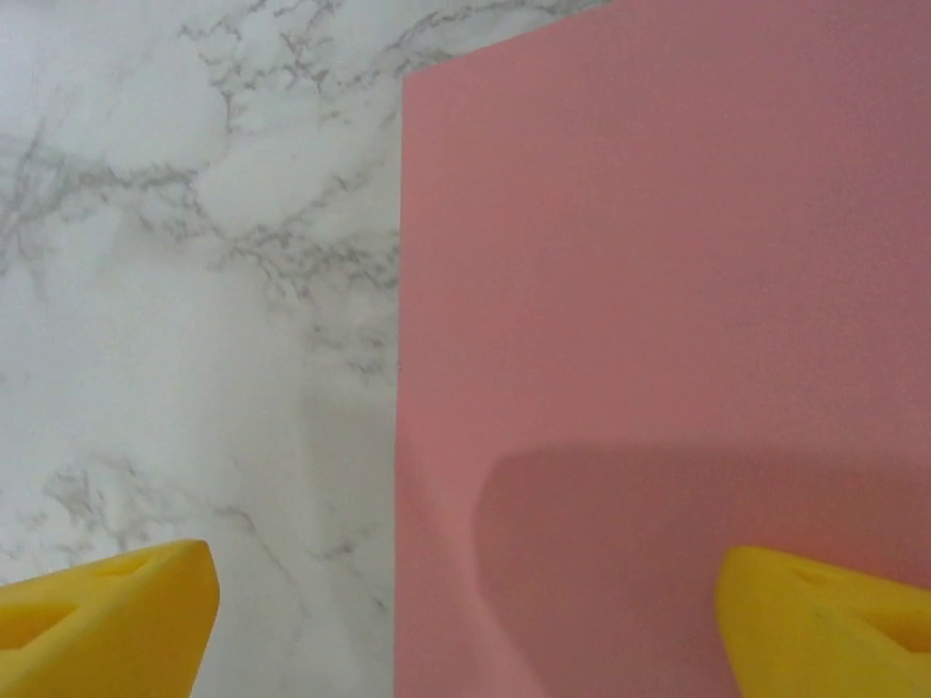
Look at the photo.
jaw alignment to the pink paper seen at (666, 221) (mm; positive means right and down): (+35, -50)
the pink paper forward offset from the gripper tips along the tool axis (mm): 34
